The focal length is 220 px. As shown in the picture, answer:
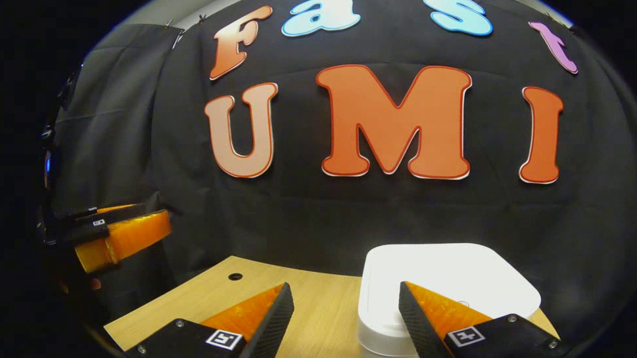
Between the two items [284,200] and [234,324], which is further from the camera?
[284,200]

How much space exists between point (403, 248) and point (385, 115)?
0.306 m

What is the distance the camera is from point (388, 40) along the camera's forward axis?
1.210 ft

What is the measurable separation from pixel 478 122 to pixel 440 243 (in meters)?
0.358

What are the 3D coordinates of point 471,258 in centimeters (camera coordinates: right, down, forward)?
(23.1, 13.4, 23.5)

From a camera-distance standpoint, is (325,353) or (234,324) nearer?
(234,324)

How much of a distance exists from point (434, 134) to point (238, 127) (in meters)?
0.506

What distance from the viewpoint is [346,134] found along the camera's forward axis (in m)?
0.458

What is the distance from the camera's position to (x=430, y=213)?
44.4cm

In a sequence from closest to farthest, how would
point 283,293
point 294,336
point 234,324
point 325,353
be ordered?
1. point 234,324
2. point 283,293
3. point 325,353
4. point 294,336

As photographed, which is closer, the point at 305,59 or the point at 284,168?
the point at 305,59

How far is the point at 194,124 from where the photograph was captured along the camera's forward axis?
605 mm

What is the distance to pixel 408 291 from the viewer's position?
11.8 centimetres

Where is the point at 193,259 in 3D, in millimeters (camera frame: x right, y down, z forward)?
(-508, 340, 671)

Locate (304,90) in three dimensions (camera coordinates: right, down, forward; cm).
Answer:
(-3.9, -23.9, 46.3)

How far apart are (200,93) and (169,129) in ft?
0.553

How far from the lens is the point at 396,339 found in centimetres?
11.4

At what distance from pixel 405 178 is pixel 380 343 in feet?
1.277

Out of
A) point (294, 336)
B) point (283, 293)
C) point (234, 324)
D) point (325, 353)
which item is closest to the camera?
point (234, 324)

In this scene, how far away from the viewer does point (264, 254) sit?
2.282ft

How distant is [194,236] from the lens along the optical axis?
2.222 ft

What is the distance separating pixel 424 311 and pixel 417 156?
0.394 m

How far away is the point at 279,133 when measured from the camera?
0.520 m
